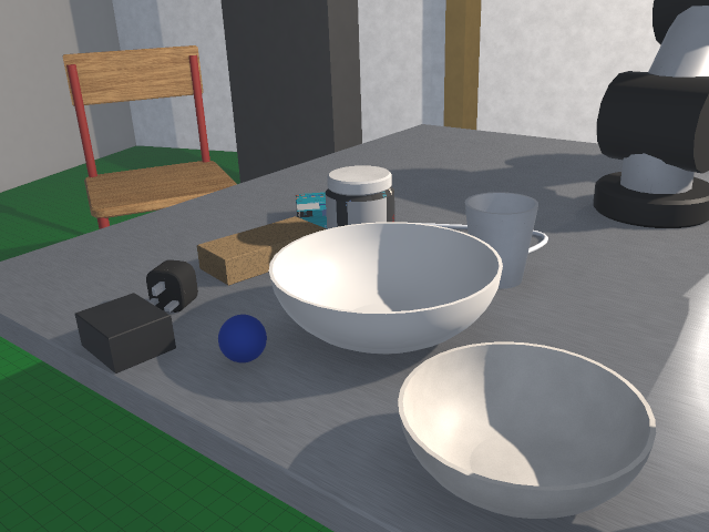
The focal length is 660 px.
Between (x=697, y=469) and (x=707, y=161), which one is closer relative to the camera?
(x=697, y=469)

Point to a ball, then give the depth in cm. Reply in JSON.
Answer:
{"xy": [242, 338], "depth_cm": 52.9}

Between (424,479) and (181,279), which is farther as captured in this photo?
(181,279)

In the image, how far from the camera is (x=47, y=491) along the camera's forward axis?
1491 millimetres

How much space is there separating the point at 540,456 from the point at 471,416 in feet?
0.173

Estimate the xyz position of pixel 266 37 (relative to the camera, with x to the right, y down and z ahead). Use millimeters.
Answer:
(-370, -962, 2790)

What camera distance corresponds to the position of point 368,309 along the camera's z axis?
2.045 feet

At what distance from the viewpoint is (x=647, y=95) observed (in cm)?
78.3

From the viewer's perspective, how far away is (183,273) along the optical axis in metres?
0.632

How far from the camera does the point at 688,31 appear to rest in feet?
2.615

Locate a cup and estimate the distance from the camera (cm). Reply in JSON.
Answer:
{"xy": [504, 229], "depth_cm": 63.0}

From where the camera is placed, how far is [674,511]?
38.3 centimetres

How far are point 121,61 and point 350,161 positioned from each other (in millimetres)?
1315

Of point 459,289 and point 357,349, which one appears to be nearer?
point 357,349

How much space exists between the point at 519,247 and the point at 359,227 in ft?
0.515

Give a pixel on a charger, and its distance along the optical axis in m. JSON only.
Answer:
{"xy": [172, 285], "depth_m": 0.628}

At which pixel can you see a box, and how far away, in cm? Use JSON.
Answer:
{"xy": [250, 249], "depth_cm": 70.6}

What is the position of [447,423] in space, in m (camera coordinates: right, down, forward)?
(0.062, 0.106, 0.445)

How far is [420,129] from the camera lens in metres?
1.383

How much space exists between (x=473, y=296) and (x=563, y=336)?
11.9cm

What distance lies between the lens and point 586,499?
1.111ft
